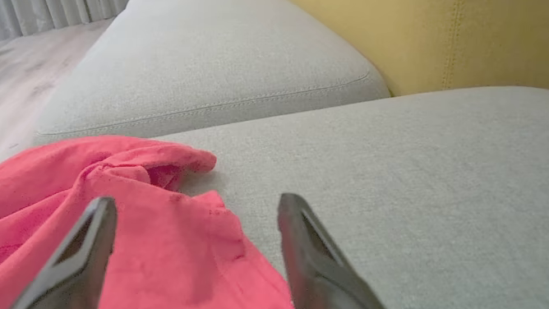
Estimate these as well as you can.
Which of the spot at pixel (x=310, y=174) or the spot at pixel (x=483, y=64) is the shorter distance from the camera?
The spot at pixel (x=310, y=174)

Which of the spot at pixel (x=412, y=14) or the spot at pixel (x=304, y=42) is the shorter distance from the camera?
The spot at pixel (x=412, y=14)

Which of the spot at pixel (x=371, y=109) or the spot at pixel (x=201, y=168) is the shorter distance from the camera?
The spot at pixel (x=201, y=168)

In this picture, how far from the camera is the spot at pixel (x=57, y=168)? No need to be exact.
246 mm

Could you tell me how far apart the spot at pixel (x=483, y=64) and the spot at pixel (x=310, y=174) really are? No need to be exact.
361 mm

